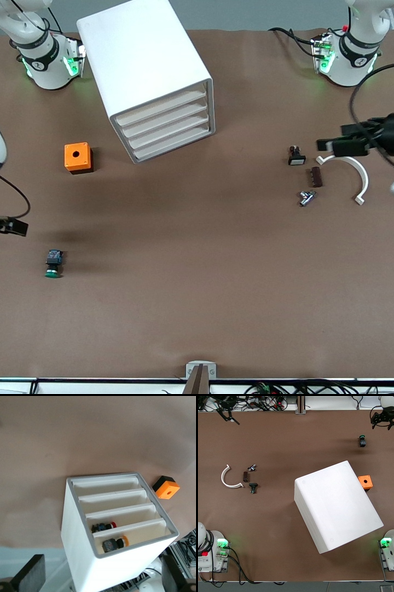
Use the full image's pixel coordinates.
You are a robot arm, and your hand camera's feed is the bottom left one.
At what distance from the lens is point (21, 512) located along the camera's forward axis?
2.403ft

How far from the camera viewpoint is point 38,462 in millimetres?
590

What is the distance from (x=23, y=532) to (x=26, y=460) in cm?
37.2

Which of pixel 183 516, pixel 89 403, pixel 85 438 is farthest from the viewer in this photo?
pixel 183 516

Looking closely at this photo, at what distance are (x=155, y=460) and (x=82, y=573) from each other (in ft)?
1.573

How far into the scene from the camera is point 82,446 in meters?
0.593

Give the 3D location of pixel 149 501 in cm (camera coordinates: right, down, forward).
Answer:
(18.3, 2.6, 69.2)

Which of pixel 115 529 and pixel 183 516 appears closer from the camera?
pixel 115 529

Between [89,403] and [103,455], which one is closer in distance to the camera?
[89,403]

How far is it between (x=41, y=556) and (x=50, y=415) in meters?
0.425

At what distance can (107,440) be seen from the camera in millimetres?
601

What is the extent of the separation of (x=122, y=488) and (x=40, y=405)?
16.42 inches

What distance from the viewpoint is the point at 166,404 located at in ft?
1.845

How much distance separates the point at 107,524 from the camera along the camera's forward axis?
2.142 feet

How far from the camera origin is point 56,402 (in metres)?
0.473

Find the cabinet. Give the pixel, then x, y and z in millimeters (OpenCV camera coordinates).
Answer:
(104, 534), at (20, 115, 564)

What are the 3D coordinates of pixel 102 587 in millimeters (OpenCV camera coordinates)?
(17, 349, 740)

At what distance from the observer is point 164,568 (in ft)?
0.452
